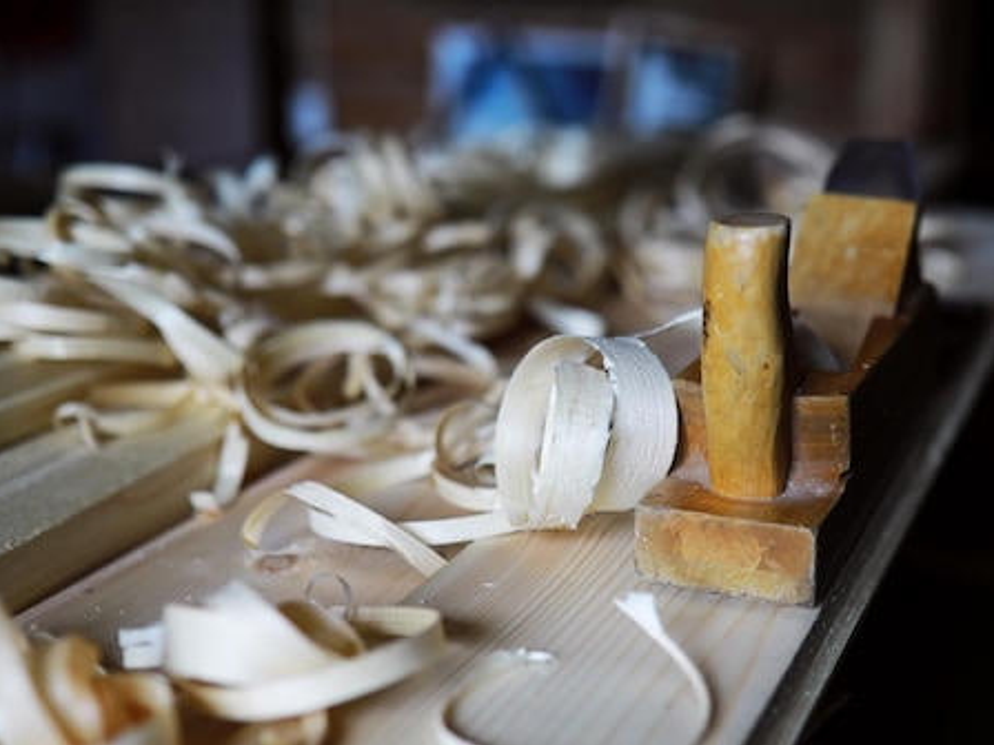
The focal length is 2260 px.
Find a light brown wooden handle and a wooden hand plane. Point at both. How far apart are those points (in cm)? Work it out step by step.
Light brown wooden handle: pixel (746, 355), depth ≈ 76.9 cm
Wooden hand plane: pixel (795, 384), depth ≈ 80.1 cm
Offset in the image plane ≈ 2.1 cm
Depth offset = 80.1 − 76.9 = 3.2 cm
Straight-line distance = √(offset in the image plane² + depth offset²) = √(2.1² + 3.2²) = 3.8 cm
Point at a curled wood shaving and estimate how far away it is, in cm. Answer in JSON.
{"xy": [289, 652], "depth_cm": 69.8}
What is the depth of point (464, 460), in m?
0.921
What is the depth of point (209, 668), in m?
0.698
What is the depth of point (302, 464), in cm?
93.9
